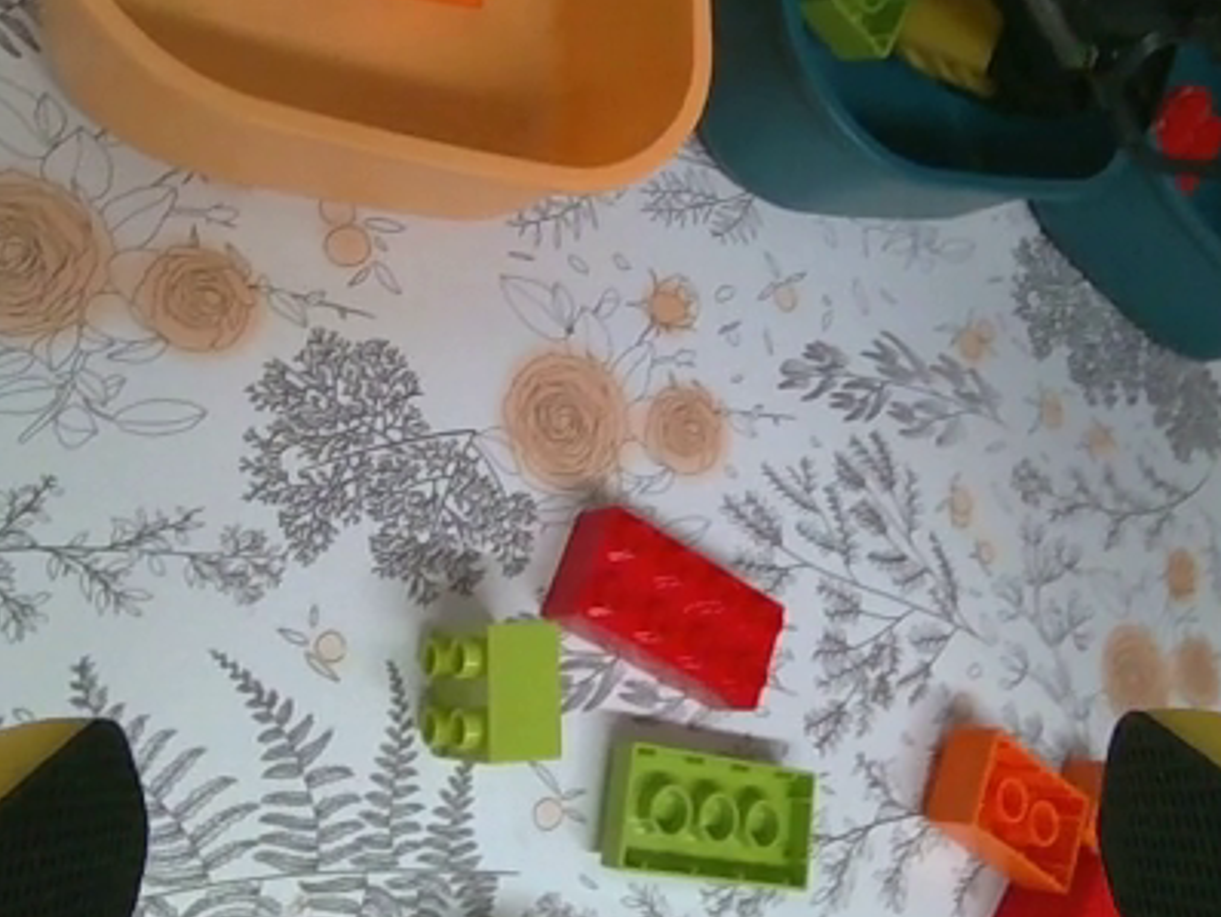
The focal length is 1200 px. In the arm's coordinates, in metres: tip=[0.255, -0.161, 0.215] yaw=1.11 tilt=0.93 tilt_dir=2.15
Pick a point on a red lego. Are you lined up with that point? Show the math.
Red lego: at (651, 599)
Going straight down, the gripper lands at: (85, 739)
Offset right in the picture ~ 0.134 m
Offset up in the picture ~ 0.034 m
Picture right, in the arm's axes = (cos(yaw), sin(yaw)) = (cos(1.11), sin(1.11)) = (0.445, 0.896)
Picture up, in the arm's axes = (-sin(yaw), cos(yaw)) = (-0.896, 0.445)
Move = offset right * picture right + offset up * picture up = 0.134 * (0.445, 0.896) + 0.034 * (-0.896, 0.445) = (0.029, 0.135) m
Target = tip + move = (0.255, -0.161) + (0.029, 0.135) = (0.284, -0.026) m
Distance to move = sqrt(0.029**2 + 0.135**2) = 0.138 m
Lined up (within 0.02 m)? 0.138 >= 0.02, so no
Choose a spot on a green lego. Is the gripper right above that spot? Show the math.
Green lego: at (691, 814)
Going straight down, the gripper lands at: (85, 739)
Offset right in the picture ~ 0.151 m
Offset up in the picture ~ -0.021 m
Picture right, in the arm's axes = (cos(yaw), sin(yaw)) = (cos(1.11), sin(1.11)) = (0.445, 0.896)
Picture up, in the arm's axes = (-sin(yaw), cos(yaw)) = (-0.896, 0.445)
Move = offset right * picture right + offset up * picture up = 0.151 * (0.445, 0.896) + (-0.021) * (-0.896, 0.445) = (0.086, 0.126) m
Target = tip + move = (0.255, -0.161) + (0.086, 0.126) = (0.341, -0.035) m
Distance to move = sqrt(0.086**2 + 0.126**2) = 0.153 m
Lined up (within 0.02 m)? 0.153 >= 0.02, so no
